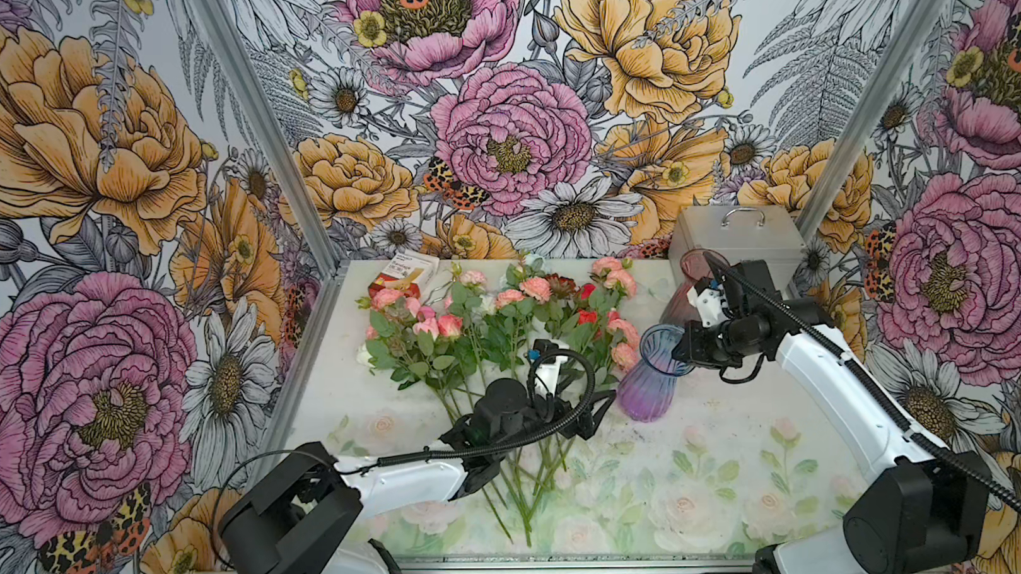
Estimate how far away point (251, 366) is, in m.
0.942
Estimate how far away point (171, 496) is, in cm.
73.5
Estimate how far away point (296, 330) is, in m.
1.117
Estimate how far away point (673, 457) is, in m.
0.910
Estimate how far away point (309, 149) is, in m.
1.027
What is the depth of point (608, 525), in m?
0.830
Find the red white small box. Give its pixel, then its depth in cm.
(409, 271), 116.7 cm
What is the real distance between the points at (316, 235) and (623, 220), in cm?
75.9
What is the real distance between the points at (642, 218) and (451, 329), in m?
0.538
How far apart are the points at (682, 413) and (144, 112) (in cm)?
102.6
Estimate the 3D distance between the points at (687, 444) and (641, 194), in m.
0.566
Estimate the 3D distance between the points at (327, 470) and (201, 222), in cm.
56.5
